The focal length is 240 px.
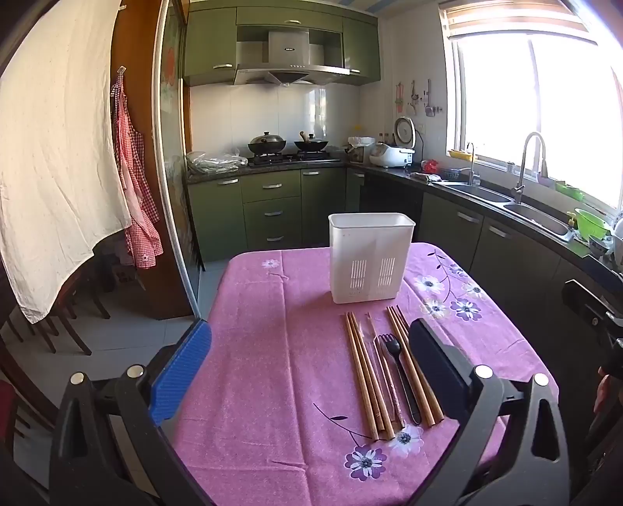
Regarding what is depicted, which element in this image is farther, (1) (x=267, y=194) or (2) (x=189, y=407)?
(1) (x=267, y=194)

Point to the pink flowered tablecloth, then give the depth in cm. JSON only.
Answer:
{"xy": [272, 350], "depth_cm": 34.3}

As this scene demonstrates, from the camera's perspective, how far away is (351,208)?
1951mm

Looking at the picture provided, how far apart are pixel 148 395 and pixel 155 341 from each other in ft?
4.871

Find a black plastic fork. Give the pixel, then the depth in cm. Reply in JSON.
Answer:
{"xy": [401, 378], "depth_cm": 28.5}

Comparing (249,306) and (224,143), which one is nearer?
(249,306)

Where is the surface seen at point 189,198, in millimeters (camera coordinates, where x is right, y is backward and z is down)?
(-873, -1566, -416)

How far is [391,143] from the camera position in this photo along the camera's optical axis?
1.876 metres

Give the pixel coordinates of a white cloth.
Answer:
(50,156)

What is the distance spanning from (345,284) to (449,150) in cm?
165.1

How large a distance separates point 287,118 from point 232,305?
6.952 feet

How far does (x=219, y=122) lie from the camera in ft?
5.970

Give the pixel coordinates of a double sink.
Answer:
(537, 218)

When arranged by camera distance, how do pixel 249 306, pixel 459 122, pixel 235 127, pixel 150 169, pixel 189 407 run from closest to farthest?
pixel 189 407
pixel 249 306
pixel 150 169
pixel 459 122
pixel 235 127

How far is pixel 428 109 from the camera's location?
1467 millimetres

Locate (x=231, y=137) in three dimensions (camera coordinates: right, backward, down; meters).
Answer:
(-0.712, -1.919, -1.069)

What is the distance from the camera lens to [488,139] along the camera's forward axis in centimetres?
118.6

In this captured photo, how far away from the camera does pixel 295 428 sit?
231 millimetres

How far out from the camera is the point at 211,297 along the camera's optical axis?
1.580m

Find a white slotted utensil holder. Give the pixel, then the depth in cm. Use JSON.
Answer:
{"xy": [370, 257], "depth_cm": 39.1}

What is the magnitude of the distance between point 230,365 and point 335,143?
2.398 m

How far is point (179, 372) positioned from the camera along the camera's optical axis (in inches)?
3.03
